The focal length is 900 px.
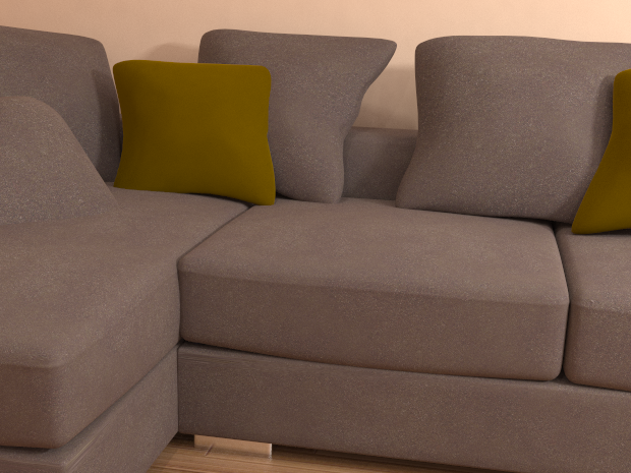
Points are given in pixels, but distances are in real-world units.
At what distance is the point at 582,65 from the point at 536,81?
17 cm

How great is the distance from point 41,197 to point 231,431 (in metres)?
0.84

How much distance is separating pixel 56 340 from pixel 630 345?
1.32 meters

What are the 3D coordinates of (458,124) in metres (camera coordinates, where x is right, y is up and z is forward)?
(0.46, 0.36, 2.89)

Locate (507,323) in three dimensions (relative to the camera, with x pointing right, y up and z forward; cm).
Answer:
(47, -21, 219)

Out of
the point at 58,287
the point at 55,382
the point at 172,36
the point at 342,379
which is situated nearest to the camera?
the point at 55,382

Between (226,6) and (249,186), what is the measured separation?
0.98 m

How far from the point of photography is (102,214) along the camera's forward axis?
2.63m

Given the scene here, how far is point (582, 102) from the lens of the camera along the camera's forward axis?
2808 mm

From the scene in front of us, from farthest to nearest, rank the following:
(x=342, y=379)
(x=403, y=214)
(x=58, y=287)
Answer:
(x=403, y=214) > (x=342, y=379) > (x=58, y=287)

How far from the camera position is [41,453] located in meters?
1.82

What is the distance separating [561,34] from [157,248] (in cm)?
185

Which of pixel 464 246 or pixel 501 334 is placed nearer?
pixel 501 334

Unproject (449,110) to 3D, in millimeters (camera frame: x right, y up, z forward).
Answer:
(432, 406, 2923)

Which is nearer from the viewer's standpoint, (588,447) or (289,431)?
(588,447)

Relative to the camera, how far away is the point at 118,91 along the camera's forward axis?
3.16 m

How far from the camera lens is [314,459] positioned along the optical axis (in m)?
2.44

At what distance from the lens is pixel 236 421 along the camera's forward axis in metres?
2.41

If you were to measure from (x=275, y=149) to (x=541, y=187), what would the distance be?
2.93 ft

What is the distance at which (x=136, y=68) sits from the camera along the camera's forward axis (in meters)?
3.11

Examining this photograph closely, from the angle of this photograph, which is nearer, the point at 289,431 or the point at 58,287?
the point at 58,287

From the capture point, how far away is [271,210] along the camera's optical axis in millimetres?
2897

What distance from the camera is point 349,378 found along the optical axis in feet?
7.58
